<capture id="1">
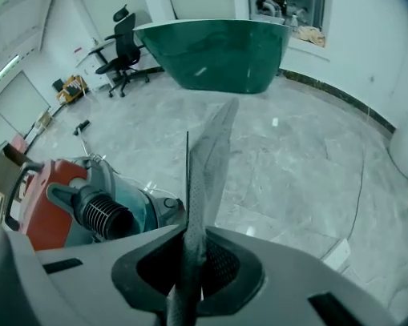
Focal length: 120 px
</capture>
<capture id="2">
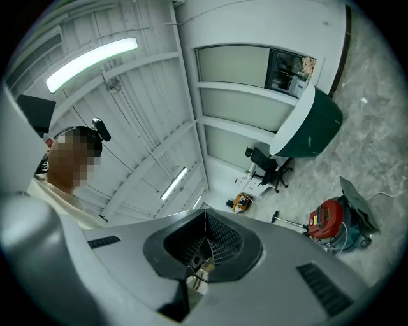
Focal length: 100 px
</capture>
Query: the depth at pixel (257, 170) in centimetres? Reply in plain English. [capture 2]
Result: Roughly 257.5cm.
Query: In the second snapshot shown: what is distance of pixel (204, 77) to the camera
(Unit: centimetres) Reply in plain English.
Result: Close to 175.1cm.
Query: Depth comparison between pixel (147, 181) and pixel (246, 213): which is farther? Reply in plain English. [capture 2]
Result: Pixel (246, 213), it's more distant.
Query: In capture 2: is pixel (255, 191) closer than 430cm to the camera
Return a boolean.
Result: true
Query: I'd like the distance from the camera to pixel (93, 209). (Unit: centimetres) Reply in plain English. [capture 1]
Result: Looks like 11.1cm.
